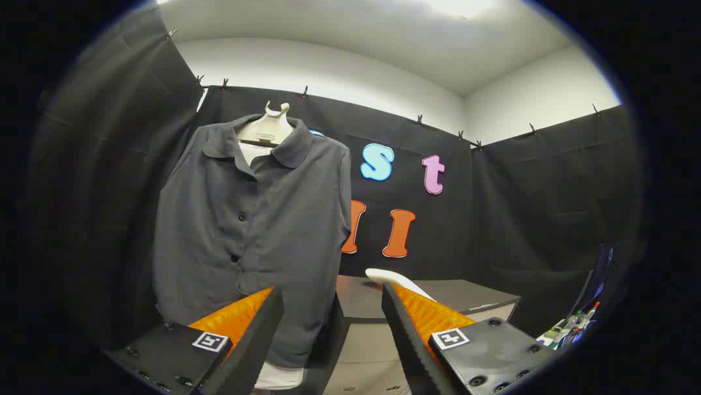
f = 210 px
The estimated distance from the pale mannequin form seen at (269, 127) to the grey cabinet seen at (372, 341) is 0.61 m.
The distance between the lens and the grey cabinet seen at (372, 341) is 0.33 m.
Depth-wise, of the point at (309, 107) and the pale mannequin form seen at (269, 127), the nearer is the pale mannequin form seen at (269, 127).
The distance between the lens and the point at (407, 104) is 2.28 m.
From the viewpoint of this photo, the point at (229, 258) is 0.37 m away.
